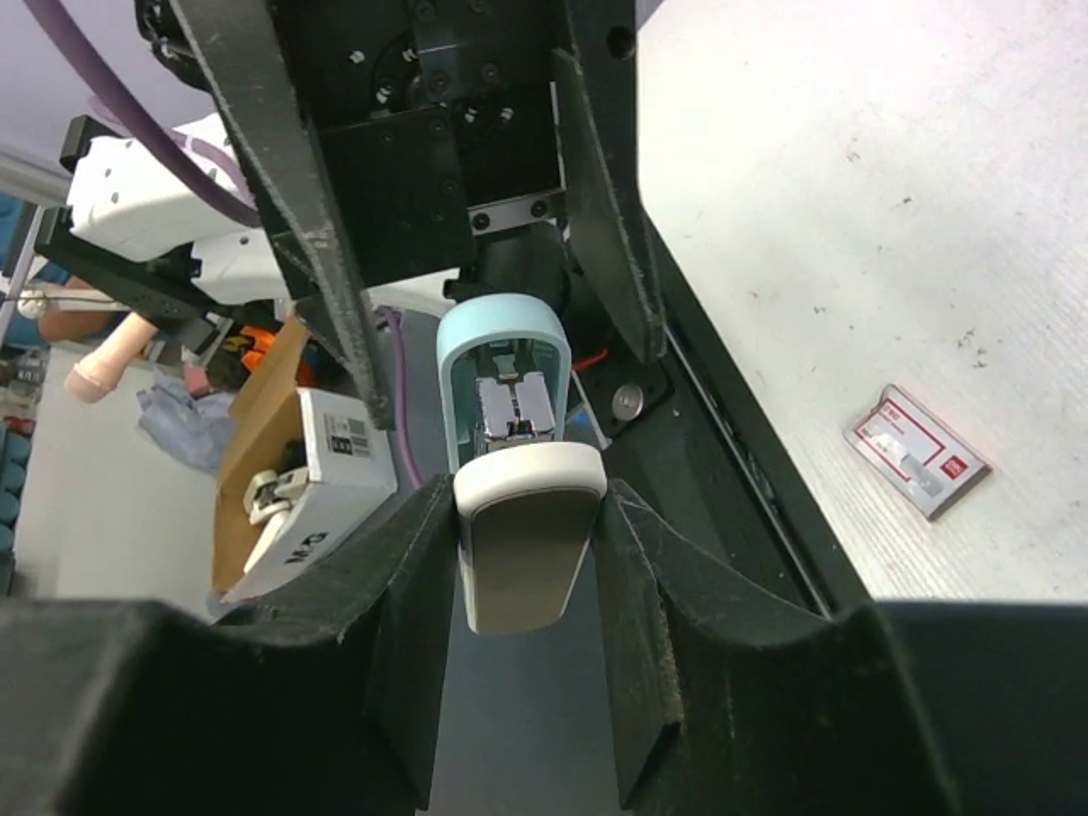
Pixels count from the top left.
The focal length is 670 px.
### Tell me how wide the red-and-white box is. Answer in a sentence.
The red-and-white box is approximately 0.039 meters in width.

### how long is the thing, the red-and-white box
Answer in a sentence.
The estimate for the length of the red-and-white box is 0.064 meters.

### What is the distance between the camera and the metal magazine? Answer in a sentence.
Relative to the camera, the metal magazine sits at a depth of 0.139 meters.

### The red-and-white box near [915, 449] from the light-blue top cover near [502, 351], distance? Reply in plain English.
Straight-line distance, the red-and-white box to the light-blue top cover: 0.298 meters.

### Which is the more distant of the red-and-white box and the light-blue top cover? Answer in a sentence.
Comparing the red-and-white box with the light-blue top cover, the object at greater depth is the red-and-white box.

